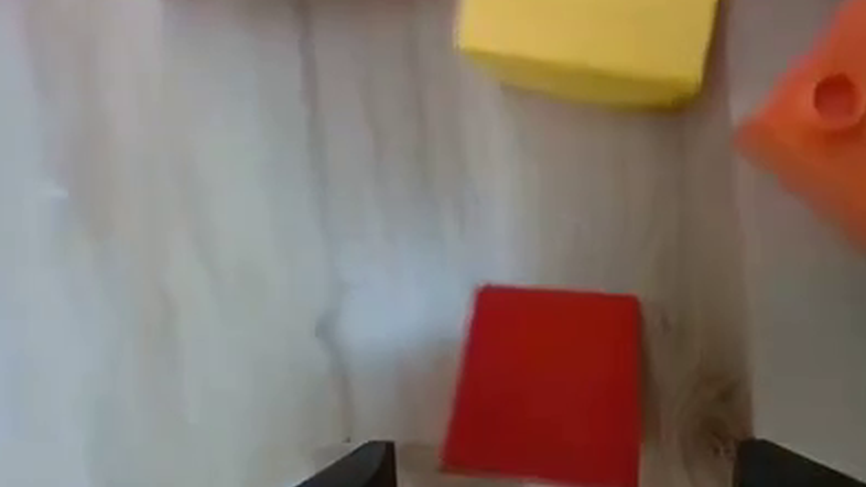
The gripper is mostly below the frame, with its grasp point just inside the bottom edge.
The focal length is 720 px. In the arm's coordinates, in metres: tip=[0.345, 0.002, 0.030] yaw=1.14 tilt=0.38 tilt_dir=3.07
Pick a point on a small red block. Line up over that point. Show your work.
Small red block: at (547, 421)
Where the gripper would land: (563, 476)
Offset right in the image ≈ -0.003 m
Offset up in the image ≈ 0.009 m
Image right, in the arm's axes = (cos(yaw), sin(yaw)) = (cos(1.14), sin(1.14)) = (0.418, 0.909)
Image up, in the arm's axes = (-sin(yaw), cos(yaw)) = (-0.909, 0.418)
Move = offset right × image right + offset up × image up = -0.003 × (0.418, 0.909) + 0.009 × (-0.909, 0.418) = (-0.009, 0.001) m
Goal = tip + move = (0.345, 0.002) + (-0.009, 0.001) = (0.336, 0.003) m
Distance to move = √((-0.009)² + 0.001²) = 0.009 m
Lined up already (within 0.02 m)? 0.009 < 0.02, so yes
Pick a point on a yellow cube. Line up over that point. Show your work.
Yellow cube: at (587, 18)
Where the gripper would land: (563, 476)
Offset right in the image ≈ 0.003 m
Offset up in the image ≈ 0.070 m
Image right, in the arm's axes = (cos(yaw), sin(yaw)) = (cos(1.14), sin(1.14)) = (0.418, 0.909)
Image up, in the arm's axes = (-sin(yaw), cos(yaw)) = (-0.909, 0.418)
Move = offset right × image right + offset up × image up = 0.003 × (0.418, 0.909) + 0.070 × (-0.909, 0.418) = (-0.062, 0.032) m
Goal = tip + move = (0.345, 0.002) + (-0.062, 0.032) = (0.283, 0.034) m
Distance to move = √((-0.062)² + 0.032²) = 0.070 m
Lined up already (within 0.02 m)? 0.070 ≥ 0.02, so no
